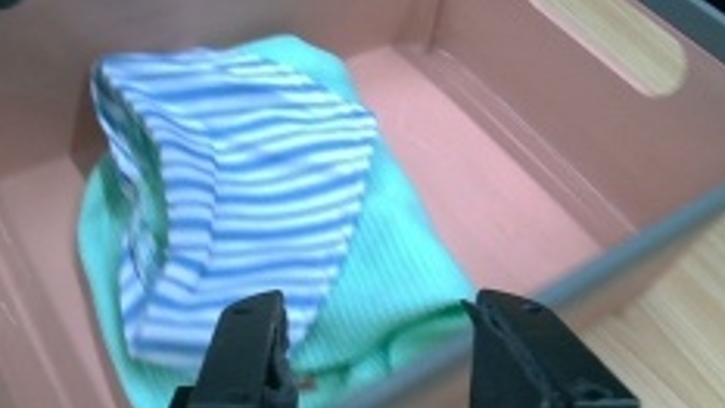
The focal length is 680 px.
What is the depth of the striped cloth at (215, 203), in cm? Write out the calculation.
Actual size ≈ 8.3 cm
Endpoints: (129, 215), (364, 184)
Size in the image = sqrt((364 - 129)^2 + (215 - 184)^2) = 237 px
Depth = focal length * actual size / size in the image = 680 * 8.3 / 237 = 23.8 cm
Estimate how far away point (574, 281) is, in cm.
16.0
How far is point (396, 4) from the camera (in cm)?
31.9
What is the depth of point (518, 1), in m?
0.289
